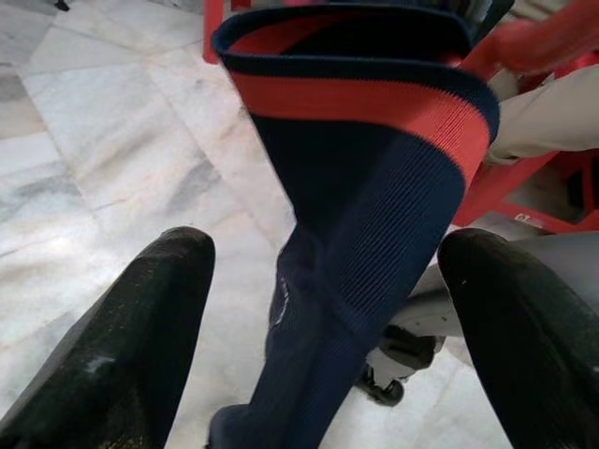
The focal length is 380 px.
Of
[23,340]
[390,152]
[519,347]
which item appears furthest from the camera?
[23,340]

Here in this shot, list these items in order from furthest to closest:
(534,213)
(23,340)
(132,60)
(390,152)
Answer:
(132,60) → (534,213) → (23,340) → (390,152)

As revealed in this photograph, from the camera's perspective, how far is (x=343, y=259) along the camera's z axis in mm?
91

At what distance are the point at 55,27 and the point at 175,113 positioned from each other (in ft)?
1.583

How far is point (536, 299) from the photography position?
0.217 ft

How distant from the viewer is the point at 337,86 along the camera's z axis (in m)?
0.092

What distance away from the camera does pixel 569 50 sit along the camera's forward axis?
0.065 metres

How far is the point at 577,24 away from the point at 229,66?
0.076m

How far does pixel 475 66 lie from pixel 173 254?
7.3 centimetres

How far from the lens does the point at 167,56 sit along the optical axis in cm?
111.9

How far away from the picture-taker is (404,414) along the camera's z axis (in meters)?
0.759

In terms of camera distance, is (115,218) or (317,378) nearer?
(317,378)

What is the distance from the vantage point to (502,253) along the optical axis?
3.13 inches

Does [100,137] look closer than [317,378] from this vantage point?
No

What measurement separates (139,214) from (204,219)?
14.9 cm

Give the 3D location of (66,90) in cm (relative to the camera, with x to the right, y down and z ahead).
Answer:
(-64.1, -36.2, 100.8)

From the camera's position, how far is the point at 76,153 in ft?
3.032

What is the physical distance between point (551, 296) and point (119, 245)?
0.904 metres

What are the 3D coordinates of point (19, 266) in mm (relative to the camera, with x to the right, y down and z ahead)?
(-605, 89, 792)

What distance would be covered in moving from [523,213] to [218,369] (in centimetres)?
78.6

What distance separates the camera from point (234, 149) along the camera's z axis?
1.016m

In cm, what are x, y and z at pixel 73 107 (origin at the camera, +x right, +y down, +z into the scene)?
(-60.9, -30.9, 98.5)

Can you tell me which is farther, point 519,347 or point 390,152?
point 390,152
